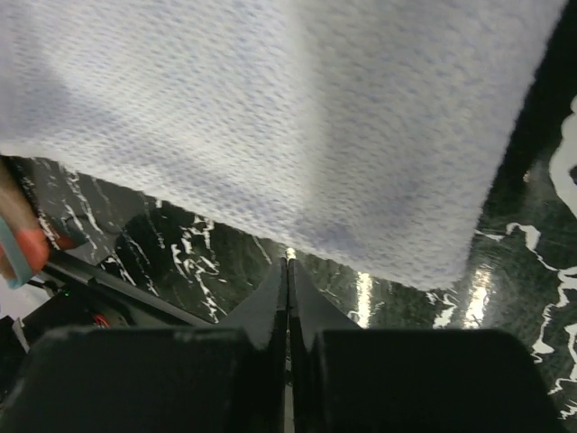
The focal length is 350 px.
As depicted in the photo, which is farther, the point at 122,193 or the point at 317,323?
the point at 122,193

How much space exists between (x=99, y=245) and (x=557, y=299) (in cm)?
35.8

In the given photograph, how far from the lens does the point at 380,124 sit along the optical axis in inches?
4.38

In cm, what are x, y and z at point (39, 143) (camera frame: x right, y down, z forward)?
(-13.3, -4.0, 18.4)

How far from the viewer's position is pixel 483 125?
97mm

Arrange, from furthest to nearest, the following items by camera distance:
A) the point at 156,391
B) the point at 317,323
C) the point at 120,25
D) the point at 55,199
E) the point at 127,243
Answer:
the point at 55,199
the point at 127,243
the point at 120,25
the point at 317,323
the point at 156,391

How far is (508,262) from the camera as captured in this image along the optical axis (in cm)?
13.5

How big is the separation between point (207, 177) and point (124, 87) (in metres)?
0.057

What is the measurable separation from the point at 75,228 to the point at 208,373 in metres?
0.382

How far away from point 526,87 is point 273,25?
0.076 metres

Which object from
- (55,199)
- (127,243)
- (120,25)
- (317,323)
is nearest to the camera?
(317,323)

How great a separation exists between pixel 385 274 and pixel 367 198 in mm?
34

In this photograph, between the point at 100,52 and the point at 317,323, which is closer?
the point at 317,323

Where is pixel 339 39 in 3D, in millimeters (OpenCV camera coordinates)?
(14, -53, 103)

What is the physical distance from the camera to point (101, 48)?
16.0cm

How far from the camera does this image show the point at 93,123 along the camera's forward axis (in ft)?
0.587

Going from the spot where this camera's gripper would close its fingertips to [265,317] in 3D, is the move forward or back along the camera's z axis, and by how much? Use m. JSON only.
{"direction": "back", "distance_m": 0.063}

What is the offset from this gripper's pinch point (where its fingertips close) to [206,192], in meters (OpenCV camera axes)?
(-0.039, -0.033, 0.021)

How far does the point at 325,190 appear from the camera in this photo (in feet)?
0.460

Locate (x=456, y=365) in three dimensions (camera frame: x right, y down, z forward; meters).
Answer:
(0.015, 0.013, 0.031)

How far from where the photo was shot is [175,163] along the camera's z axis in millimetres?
172

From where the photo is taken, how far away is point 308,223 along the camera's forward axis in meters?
0.154

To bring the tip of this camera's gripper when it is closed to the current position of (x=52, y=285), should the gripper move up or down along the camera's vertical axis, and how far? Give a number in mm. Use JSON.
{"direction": "down", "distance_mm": 69}

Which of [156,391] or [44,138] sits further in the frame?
[44,138]

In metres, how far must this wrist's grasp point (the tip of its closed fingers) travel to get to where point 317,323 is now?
0.068

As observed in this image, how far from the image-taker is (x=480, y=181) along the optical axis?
10.7 centimetres

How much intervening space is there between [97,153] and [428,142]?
0.160 metres
